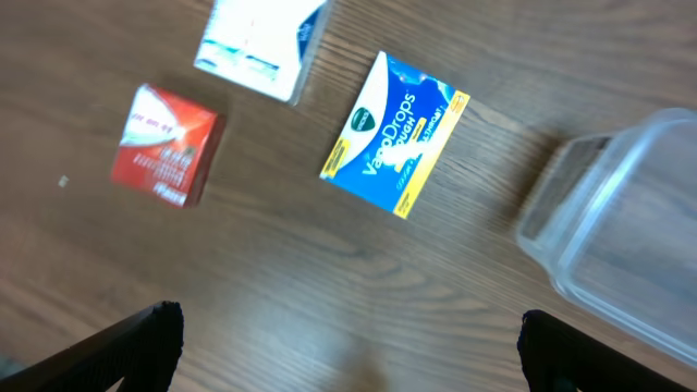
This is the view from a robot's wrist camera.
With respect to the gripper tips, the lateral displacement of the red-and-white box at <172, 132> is 14.8 centimeters left.
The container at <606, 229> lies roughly 31.4 centimeters from the fingertips.
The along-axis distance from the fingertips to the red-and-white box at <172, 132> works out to 21.8 centimeters.
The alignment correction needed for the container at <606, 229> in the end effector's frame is 22.8 centimeters right and 9.0 centimeters down.
